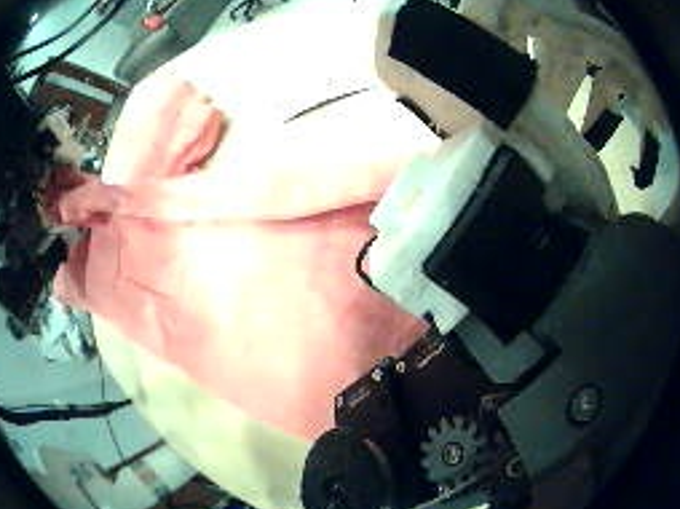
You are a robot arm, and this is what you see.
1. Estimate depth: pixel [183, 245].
16.0 centimeters
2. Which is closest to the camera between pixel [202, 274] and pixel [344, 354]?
Pixel [344, 354]
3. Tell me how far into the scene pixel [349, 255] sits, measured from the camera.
13.1 centimeters
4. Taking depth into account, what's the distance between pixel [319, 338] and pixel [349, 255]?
6.2 centimeters
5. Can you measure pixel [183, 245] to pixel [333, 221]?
14.9 centimeters
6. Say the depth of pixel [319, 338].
13.6 centimeters
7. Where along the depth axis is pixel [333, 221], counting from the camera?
13.2 centimeters
